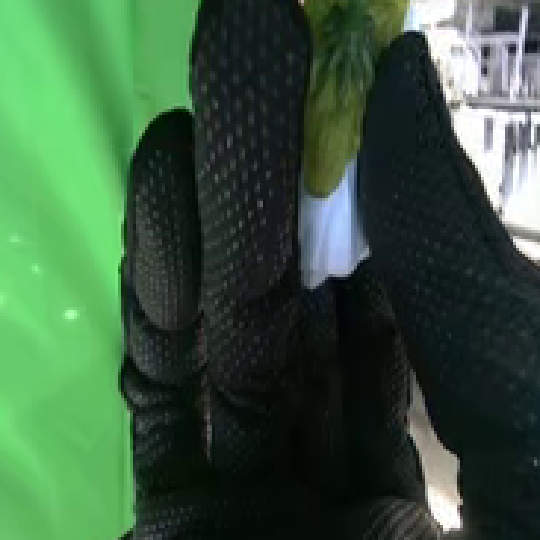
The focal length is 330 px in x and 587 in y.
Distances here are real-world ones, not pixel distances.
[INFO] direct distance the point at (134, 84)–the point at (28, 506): 80.4 cm
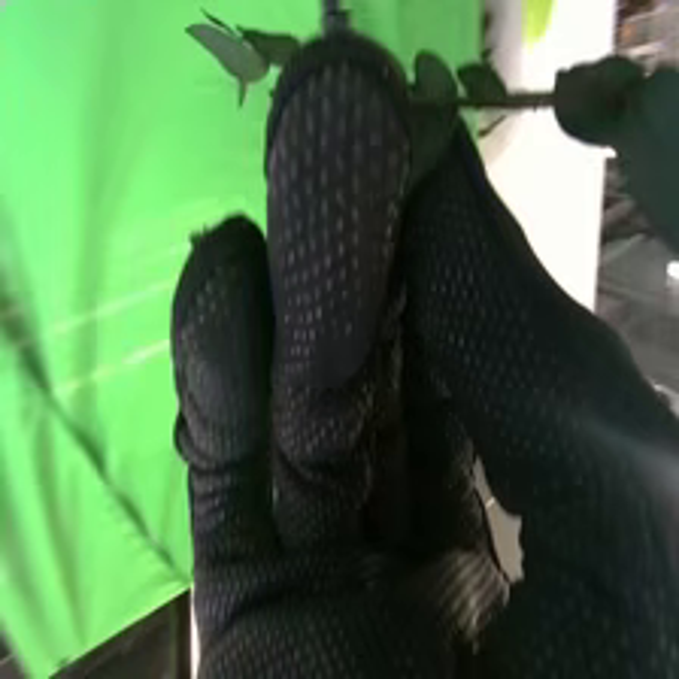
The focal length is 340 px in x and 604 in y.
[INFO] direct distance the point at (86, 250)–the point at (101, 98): 25.1 cm
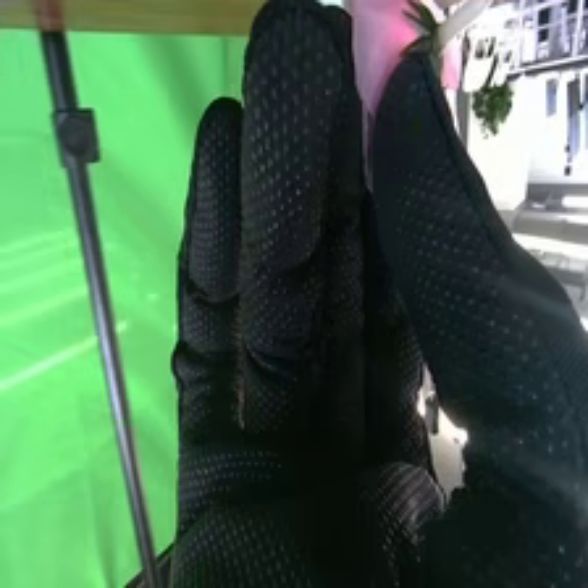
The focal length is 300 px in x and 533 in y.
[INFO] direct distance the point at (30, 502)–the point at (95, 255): 92.6 cm
